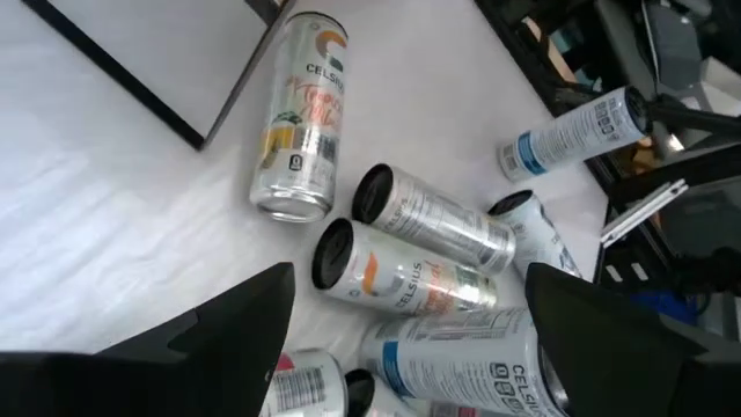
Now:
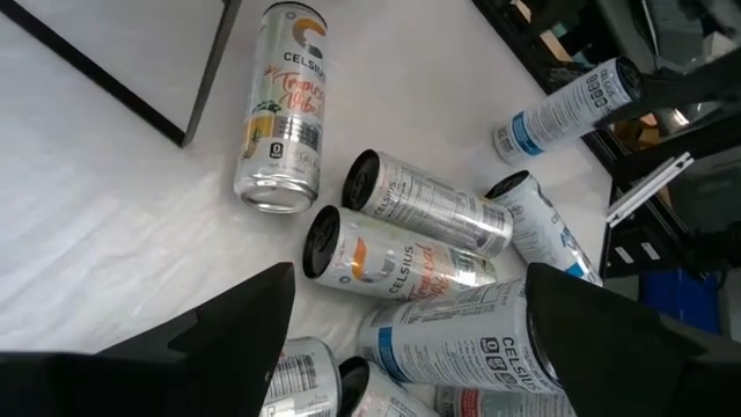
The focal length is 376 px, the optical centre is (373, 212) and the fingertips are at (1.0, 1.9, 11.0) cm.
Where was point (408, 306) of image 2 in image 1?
[414, 322]
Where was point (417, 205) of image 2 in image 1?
[427, 222]
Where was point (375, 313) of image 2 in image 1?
[380, 325]
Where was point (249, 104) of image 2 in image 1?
[269, 113]
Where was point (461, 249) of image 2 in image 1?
[465, 266]
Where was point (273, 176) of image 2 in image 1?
[290, 188]
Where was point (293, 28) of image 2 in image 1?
[316, 39]
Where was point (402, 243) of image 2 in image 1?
[411, 260]
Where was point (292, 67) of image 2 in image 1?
[314, 79]
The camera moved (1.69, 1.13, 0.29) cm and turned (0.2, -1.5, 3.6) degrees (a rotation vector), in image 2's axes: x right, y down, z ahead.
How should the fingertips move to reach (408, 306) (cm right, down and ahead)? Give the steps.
Match in image 1: (414, 322)
Lens distortion: small
Corrected for the turn = (414, 322) rotated by (-0.2, 1.5, -3.6) degrees = (431, 321)
Disparity in x = 431 - 408 = 23 px
Pixels from centre = 431 - 373 = 58 px
Depth = (focal length * move right - pixels from centre * move ahead) / disparity = (376 * 1.69 - 58 * 0.29) / 23 = (635.44 - 16.82) / 23 = 618.62 / 23 = 26.9 cm
Right of the camera = (x - centre x) * depth / focal length = (408 - 373) * 26.9 / 376 = 2.5 cm
Down from the camera = (y - centre y) * depth / focal length = (306 - 212) * 26.9 / 376 = 6.7 cm
From the fingertips = (right, down, depth) - fingertips = (2.5, 6.7, 26.9) - (1.0, 1.9, 11.0) = (1.5, 4.8, 15.9) cm
Between the fingers? no
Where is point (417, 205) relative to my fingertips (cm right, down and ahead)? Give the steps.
Match in image 1: (427, 222)
Lens distortion: small
Corrected for the turn = (427, 222) rotated by (-0.2, 1.5, -3.6) degrees = (438, 220)
Disparity in x = 438 - 417 = 21 px
Pixels from centre = 438 - 373 = 65 px
Depth = (focal length * move right - pixels from centre * move ahead) / disparity = (376 * 1.69 - 65 * 0.29) / 21 = (635.44 - 18.85) / 21 = 616.59 / 21 = 29.4 cm
Right of the camera = (x - centre x) * depth / focal length = (417 - 373) * 29.4 / 376 = 3.4 cm
Down from the camera = (y - centre y) * depth / focal length = (205 - 212) * 29.4 / 376 = -0.5 cm
From the fingertips = (right, down, depth) - fingertips = (3.4, -0.5, 29.4) - (1.0, 1.9, 11.0) = (2.4, -2.4, 18.4) cm
Between the fingers? no
